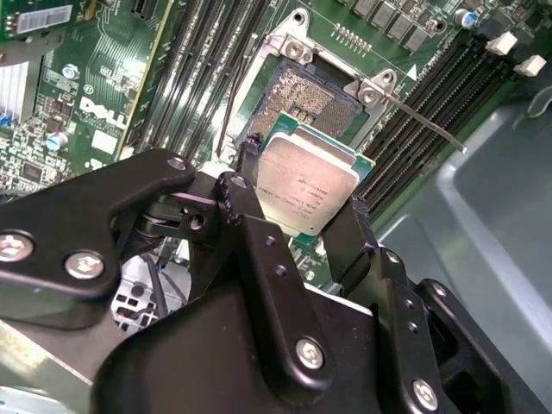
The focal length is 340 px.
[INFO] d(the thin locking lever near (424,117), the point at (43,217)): 18 centimeters
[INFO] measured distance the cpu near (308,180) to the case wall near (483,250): 9 centimeters
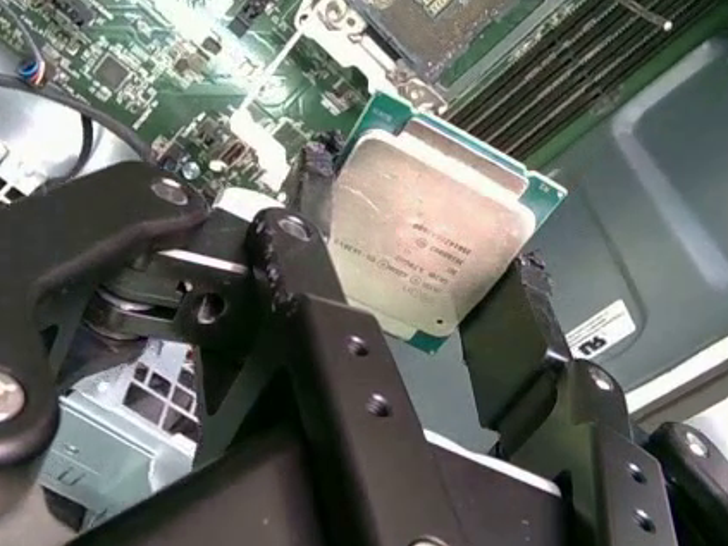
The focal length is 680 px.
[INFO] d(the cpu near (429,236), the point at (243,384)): 6 centimeters
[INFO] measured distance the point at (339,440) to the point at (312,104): 24 centimeters
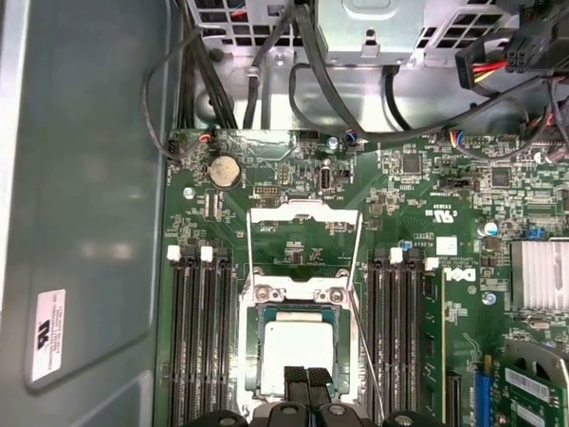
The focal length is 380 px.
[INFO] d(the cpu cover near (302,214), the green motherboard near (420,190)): 8 centimeters
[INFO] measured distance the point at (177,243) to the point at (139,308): 5 centimeters
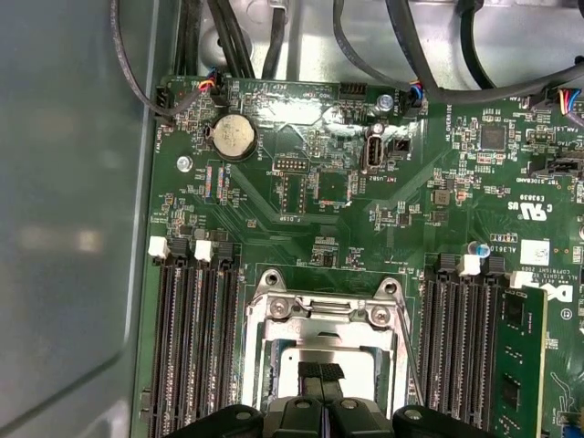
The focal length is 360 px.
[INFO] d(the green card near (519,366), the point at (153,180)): 18 centimeters
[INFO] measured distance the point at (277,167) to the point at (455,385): 13 centimeters
